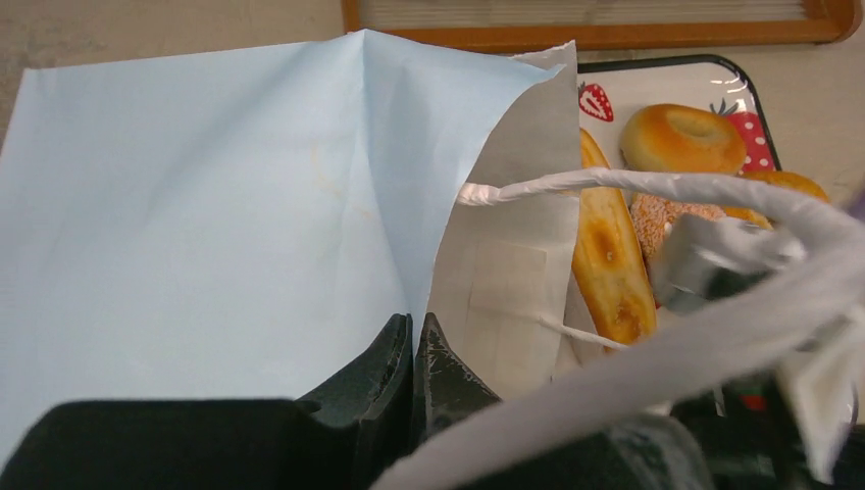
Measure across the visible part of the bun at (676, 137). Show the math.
Actual span ≈ 9.3 cm
Opposite edges: (621, 136), (742, 140)
Span in the image = √((742 - 621)² + (140 - 136)²) = 121 px
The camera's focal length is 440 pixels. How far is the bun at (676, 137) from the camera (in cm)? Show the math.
Distance from the camera = focal length · actual span / span in the image = 440 · 9.3 / 121 = 33.8 cm
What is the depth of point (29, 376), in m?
0.262
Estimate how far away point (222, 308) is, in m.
0.264
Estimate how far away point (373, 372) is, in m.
0.092
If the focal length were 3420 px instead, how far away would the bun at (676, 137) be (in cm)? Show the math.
Distance from the camera = focal length · actual span / span in the image = 3420 · 9.3 / 121 = 262.9 cm
